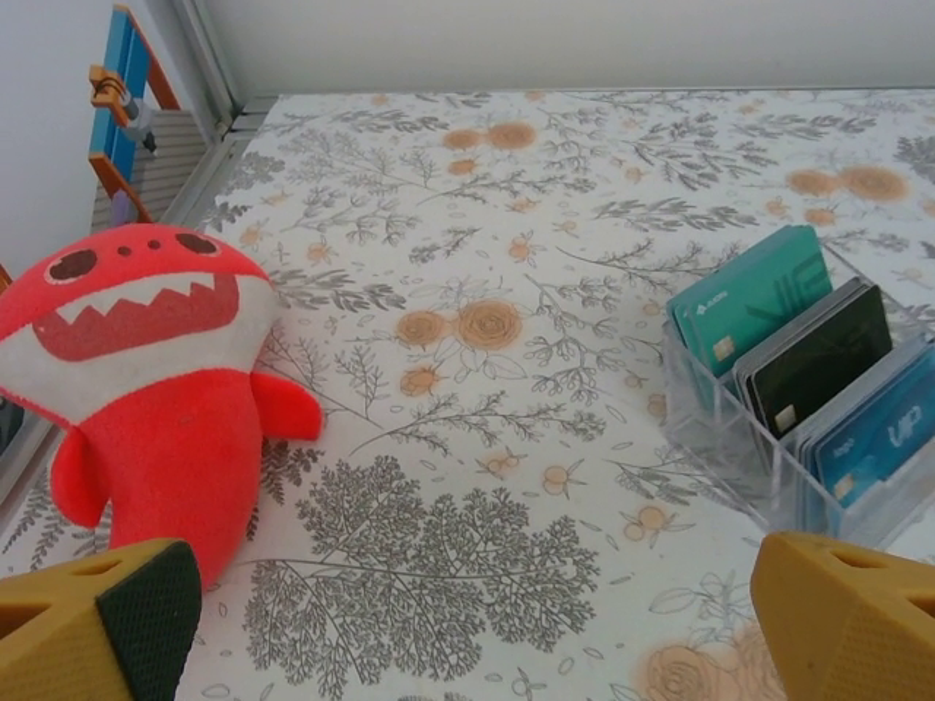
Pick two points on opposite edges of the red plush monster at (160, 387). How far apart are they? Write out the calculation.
Actual size ≈ 16.4 cm
Edges: (86, 239), (239, 545)
Size in pixels = √((239 - 86)² + (545 - 239)²) = 342 px
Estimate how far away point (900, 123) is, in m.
0.437
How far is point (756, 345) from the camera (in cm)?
26.2
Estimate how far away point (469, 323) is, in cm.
34.8
